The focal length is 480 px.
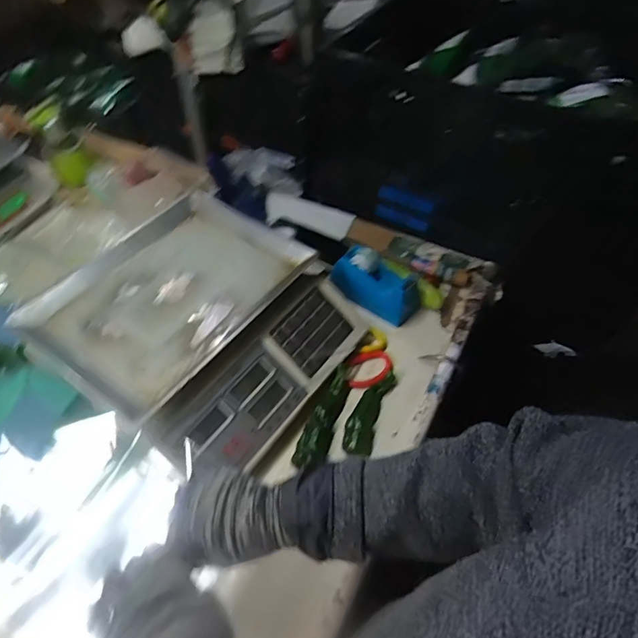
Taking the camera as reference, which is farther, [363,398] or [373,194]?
[373,194]

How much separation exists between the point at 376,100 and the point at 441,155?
14.1 cm

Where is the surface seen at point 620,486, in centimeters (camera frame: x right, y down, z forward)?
(14.0, 7.8, 22.4)

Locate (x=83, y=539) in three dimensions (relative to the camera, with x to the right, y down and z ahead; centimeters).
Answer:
(-27.3, 25.5, 53.1)

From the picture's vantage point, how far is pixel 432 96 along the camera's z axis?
2.466 ft

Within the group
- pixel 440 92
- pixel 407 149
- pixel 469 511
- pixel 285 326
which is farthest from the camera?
pixel 407 149

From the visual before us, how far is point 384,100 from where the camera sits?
2.639 feet

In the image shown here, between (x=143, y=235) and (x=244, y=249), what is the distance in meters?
0.154

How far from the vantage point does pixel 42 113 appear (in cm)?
91.4

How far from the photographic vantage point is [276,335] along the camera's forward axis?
65.0cm

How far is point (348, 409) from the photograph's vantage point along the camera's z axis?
66.5 centimetres

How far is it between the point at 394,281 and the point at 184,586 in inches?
20.84

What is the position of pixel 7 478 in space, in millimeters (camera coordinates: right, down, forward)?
(-353, 181, 521)

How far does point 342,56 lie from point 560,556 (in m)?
0.781

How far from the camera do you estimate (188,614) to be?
331mm

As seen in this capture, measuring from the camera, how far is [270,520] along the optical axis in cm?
39.1

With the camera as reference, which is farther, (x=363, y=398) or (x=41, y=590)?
(x=363, y=398)

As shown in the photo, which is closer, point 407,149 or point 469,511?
point 469,511

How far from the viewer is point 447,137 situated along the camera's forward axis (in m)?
0.803

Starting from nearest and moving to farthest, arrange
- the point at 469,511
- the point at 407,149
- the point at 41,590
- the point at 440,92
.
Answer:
the point at 469,511 → the point at 41,590 → the point at 440,92 → the point at 407,149

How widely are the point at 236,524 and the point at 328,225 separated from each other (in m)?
0.596

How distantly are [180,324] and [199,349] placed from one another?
0.059 meters

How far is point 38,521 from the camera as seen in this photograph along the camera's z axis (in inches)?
20.43
